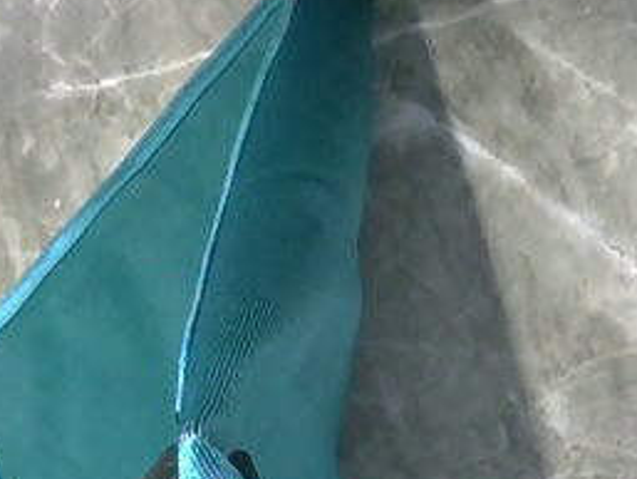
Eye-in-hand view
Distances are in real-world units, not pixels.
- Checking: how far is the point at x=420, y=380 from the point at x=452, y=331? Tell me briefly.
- Roughly 1.5 centimeters.
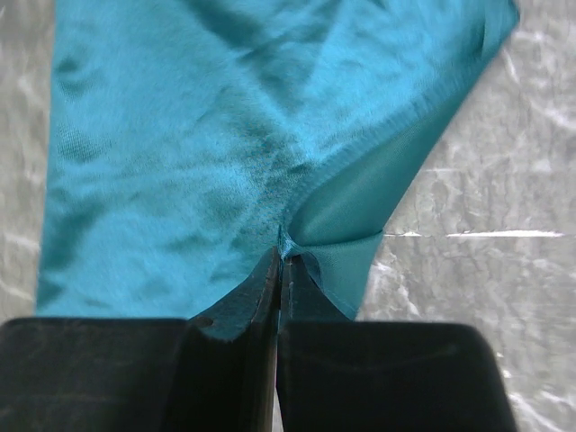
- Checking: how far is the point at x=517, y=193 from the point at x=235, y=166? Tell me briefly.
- Roughly 15.6 centimeters.
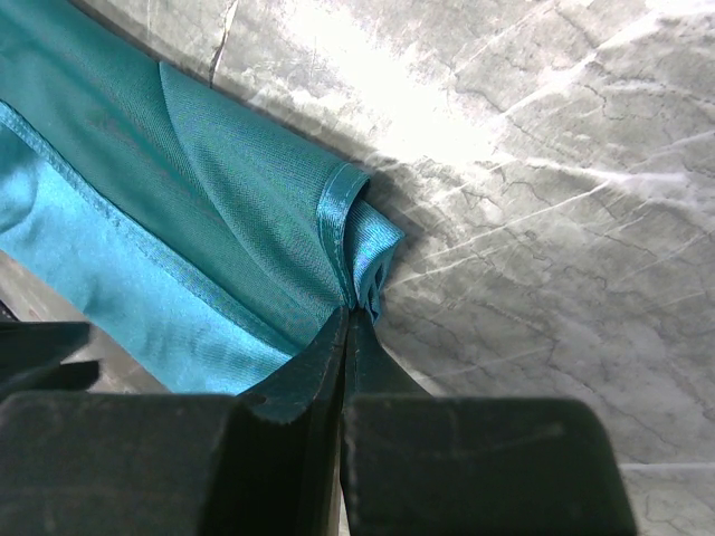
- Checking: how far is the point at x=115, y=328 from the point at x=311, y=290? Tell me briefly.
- Roughly 13.7 centimeters.
